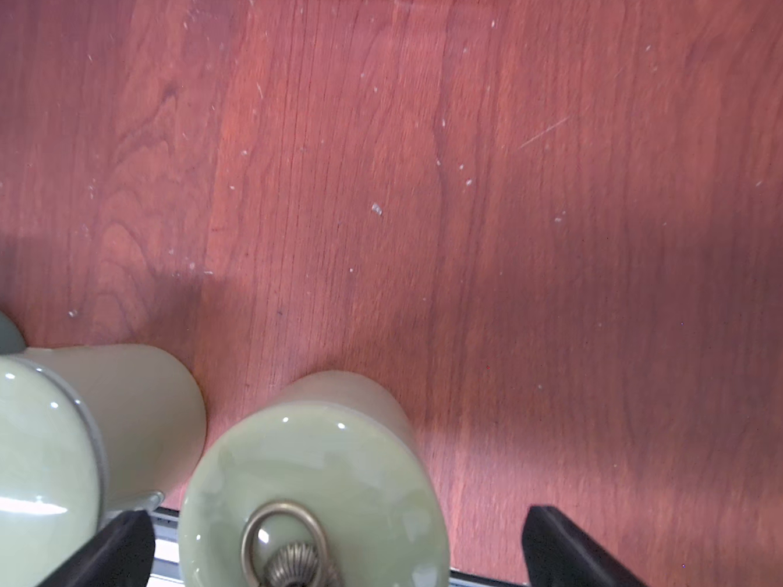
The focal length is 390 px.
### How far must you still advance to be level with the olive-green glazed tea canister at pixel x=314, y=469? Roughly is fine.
Roughly 1 centimeter.

